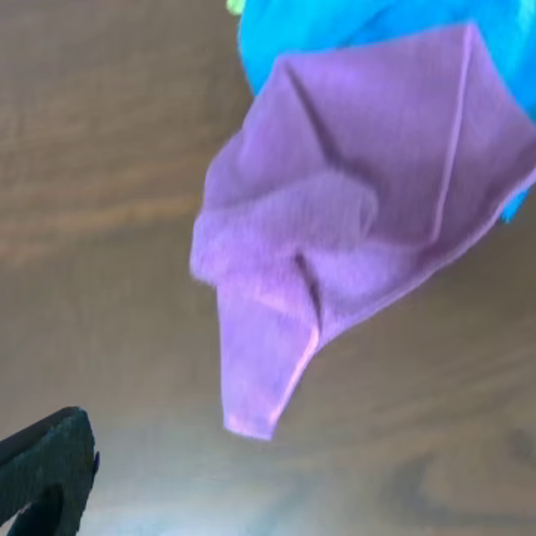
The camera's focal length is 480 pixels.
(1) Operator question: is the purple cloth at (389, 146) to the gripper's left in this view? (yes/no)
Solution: no
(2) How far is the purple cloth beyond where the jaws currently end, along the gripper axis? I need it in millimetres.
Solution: 241 mm
